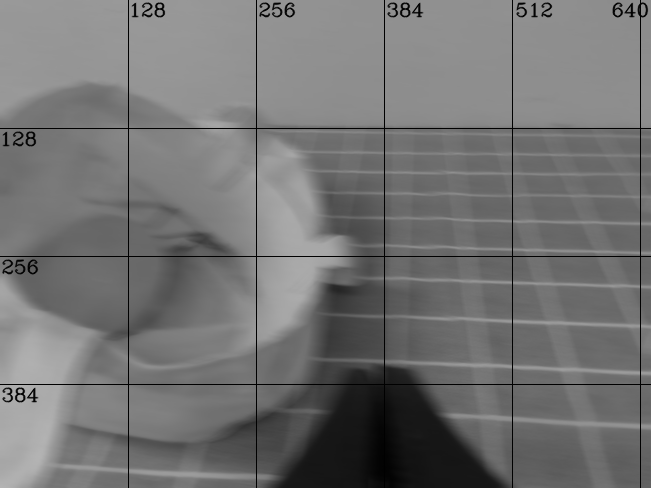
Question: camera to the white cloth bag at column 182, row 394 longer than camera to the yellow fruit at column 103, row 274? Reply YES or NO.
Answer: NO

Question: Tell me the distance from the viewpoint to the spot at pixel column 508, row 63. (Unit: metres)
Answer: 0.582

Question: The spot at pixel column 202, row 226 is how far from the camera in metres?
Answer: 0.414

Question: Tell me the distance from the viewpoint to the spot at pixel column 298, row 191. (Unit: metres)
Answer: 0.408

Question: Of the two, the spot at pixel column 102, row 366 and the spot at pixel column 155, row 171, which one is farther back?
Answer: spot at pixel column 155, row 171

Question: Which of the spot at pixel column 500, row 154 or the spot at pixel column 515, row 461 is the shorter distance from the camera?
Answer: spot at pixel column 515, row 461

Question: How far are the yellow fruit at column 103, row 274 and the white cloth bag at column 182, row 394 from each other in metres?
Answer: 0.101

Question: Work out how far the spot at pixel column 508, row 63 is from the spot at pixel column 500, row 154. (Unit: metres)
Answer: 0.089

